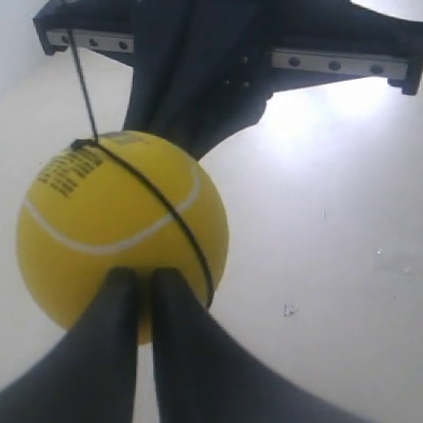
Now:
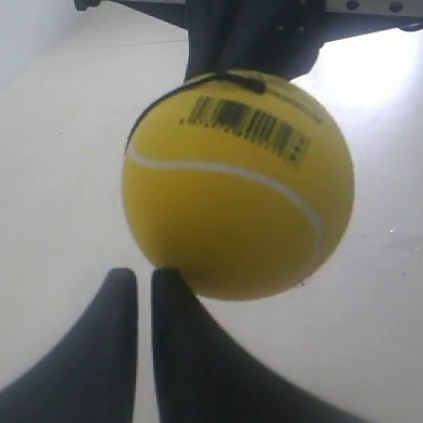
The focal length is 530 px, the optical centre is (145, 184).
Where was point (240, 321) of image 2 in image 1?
hidden
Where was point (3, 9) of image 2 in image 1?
out of view
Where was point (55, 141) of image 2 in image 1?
[32, 179]
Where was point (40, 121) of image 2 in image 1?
[16, 159]
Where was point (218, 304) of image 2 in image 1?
hidden
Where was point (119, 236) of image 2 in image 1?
hidden
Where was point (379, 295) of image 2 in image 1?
[371, 322]
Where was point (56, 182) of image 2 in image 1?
hidden
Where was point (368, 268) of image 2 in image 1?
[358, 293]
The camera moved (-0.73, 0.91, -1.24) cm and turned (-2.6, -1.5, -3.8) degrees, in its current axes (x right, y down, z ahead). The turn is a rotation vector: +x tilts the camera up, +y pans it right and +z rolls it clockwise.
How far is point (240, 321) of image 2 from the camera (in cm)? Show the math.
In image 1: hidden, so can't triangulate
Depth by eye ≈ 37.2 cm
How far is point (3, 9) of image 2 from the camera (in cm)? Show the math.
In image 1: out of view, so can't triangulate
Depth by eye ≈ 79.4 cm
